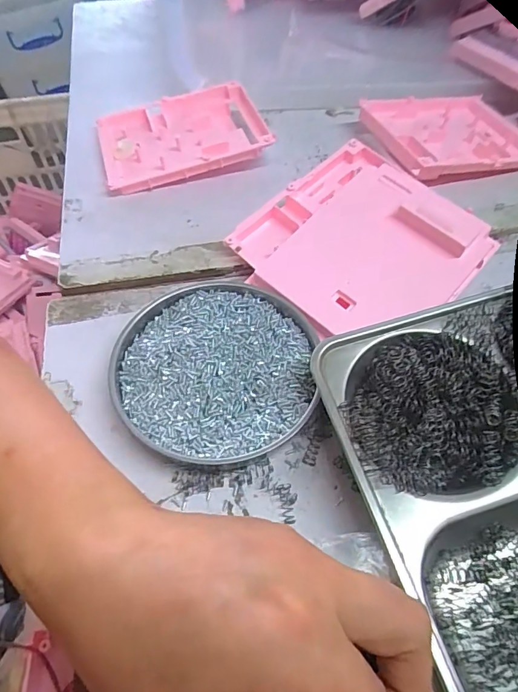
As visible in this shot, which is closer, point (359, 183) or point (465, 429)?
point (465, 429)

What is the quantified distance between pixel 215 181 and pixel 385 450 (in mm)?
302

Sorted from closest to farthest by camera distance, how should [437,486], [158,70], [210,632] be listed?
1. [210,632]
2. [437,486]
3. [158,70]

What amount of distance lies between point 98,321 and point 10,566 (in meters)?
0.209

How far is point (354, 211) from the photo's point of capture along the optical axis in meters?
0.349

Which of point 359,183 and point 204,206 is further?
point 204,206

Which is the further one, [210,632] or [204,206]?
[204,206]

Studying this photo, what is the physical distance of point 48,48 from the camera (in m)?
1.198

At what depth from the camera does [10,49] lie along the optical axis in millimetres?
1221

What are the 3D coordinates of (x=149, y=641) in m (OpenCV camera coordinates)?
(-0.033, 0.089, 0.136)

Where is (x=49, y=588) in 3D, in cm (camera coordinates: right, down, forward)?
(-7.0, 8.1, 15.2)

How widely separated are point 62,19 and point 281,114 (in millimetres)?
1032

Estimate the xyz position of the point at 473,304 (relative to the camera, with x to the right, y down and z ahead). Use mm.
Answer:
(135, -26, 285)

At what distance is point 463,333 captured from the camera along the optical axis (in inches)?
10.79

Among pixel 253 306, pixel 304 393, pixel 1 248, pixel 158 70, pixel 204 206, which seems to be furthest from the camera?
pixel 1 248

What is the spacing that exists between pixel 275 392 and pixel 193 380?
0.054 metres

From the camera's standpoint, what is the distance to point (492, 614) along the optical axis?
229 millimetres

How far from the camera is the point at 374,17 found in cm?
61.5

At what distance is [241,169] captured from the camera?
0.437 metres

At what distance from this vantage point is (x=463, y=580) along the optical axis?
0.235 metres

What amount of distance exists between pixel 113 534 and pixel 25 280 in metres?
0.779

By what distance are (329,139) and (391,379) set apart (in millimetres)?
312

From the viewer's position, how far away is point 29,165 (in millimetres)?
1094
